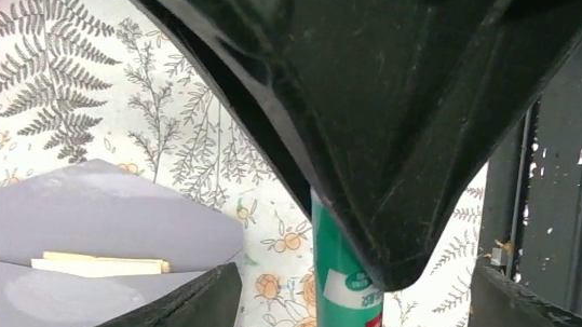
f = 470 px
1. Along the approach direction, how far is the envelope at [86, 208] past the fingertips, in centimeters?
14.3
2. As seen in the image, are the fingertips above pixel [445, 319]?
yes
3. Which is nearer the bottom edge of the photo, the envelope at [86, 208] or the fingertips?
the fingertips
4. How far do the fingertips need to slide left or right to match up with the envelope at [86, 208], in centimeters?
19.9 to the left
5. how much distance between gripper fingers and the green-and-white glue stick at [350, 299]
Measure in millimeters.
30
